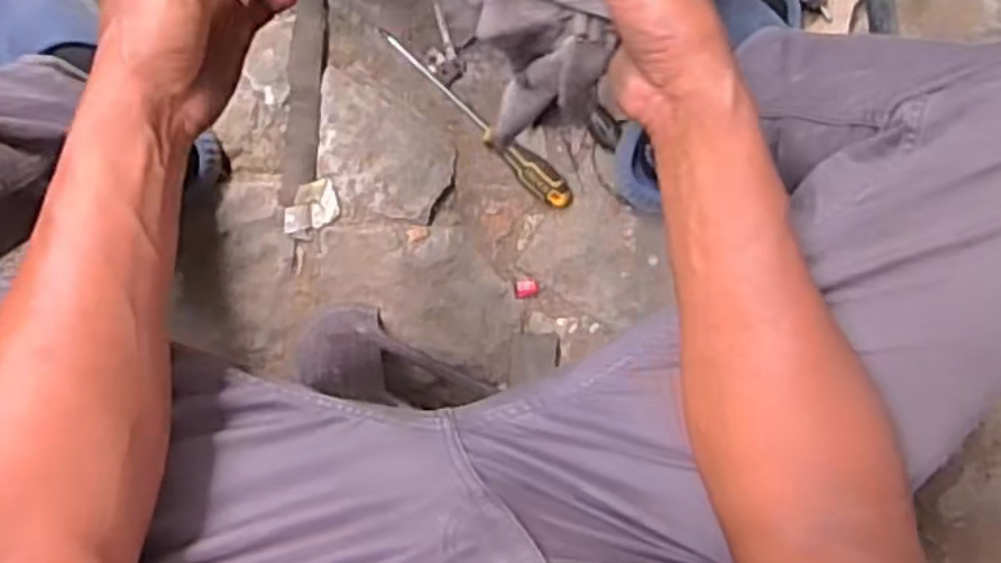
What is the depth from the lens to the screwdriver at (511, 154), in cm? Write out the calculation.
Edge pixels: (380, 33), (570, 205)
Real span across the line of sight ≈ 26.2 cm
Apparent span = √((570 − 380)² + (205 − 33)²) = 256 px
Focal length ≈ 880 px
Depth = focal length × real span ÷ apparent span = 880 × 26.2 ÷ 256 = 90.1 cm
